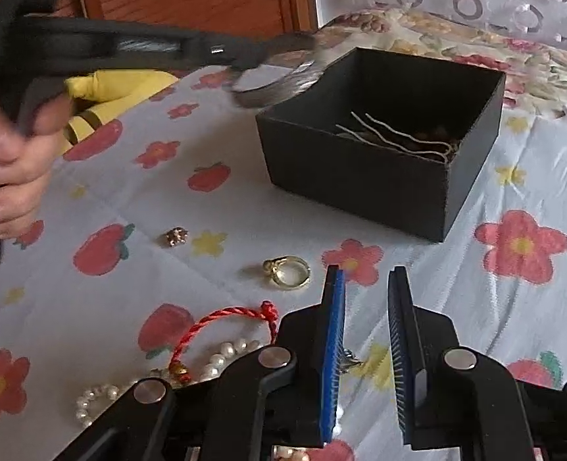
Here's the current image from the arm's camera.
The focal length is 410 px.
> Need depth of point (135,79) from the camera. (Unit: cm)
69.7 centimeters
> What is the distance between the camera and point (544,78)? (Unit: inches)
34.0 inches
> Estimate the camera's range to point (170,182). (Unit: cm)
31.7 centimeters
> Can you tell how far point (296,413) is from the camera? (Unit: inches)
2.9 inches
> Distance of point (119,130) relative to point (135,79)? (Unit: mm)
350 millimeters
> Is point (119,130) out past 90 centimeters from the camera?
no
